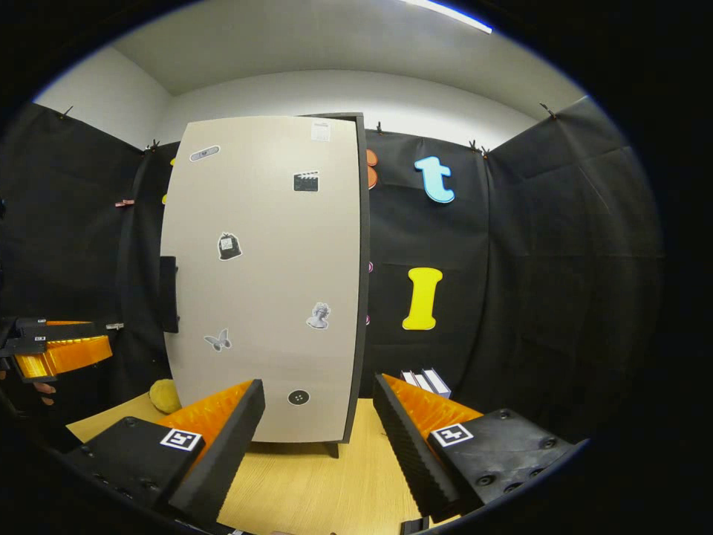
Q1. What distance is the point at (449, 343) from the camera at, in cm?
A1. Approx. 98.3 cm

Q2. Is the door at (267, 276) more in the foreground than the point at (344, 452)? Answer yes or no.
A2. Yes

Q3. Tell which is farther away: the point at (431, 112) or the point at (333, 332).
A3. The point at (431, 112)

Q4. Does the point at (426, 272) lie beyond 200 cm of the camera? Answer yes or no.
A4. No

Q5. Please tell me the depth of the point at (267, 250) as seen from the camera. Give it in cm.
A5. Approx. 33.4 cm

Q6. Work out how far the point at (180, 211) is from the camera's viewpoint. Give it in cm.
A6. Approx. 29.3 cm

